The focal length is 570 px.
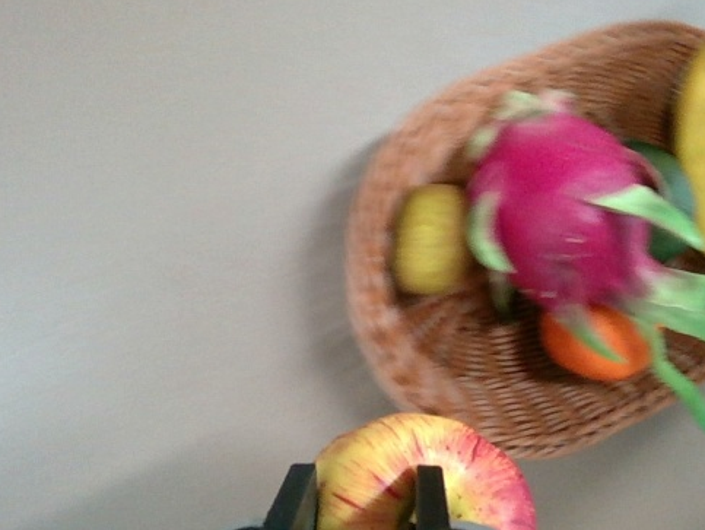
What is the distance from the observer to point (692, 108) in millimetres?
351

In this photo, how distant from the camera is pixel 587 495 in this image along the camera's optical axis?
1.363ft

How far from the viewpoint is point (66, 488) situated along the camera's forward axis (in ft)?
1.156

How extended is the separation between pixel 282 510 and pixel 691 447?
432mm

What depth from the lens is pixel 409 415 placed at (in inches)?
6.35

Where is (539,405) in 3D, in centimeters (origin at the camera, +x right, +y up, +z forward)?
(12.7, -9.5, 36.9)

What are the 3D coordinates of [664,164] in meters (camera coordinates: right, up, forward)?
(0.202, 0.065, 0.353)

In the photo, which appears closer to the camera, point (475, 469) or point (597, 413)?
point (475, 469)

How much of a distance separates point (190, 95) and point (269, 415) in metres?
0.211

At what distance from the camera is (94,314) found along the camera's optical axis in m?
0.358

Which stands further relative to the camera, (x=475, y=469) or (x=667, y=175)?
(x=667, y=175)

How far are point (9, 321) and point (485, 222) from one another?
0.286m

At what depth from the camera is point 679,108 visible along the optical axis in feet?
1.178

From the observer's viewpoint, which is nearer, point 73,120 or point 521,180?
point 521,180

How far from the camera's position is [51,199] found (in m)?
0.356

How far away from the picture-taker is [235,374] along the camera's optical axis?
14.65 inches

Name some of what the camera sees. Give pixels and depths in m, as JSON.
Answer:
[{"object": "basket", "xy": [410, 329], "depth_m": 0.374}, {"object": "apple", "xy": [364, 516], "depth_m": 0.143}]

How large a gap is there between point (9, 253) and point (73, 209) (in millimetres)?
44
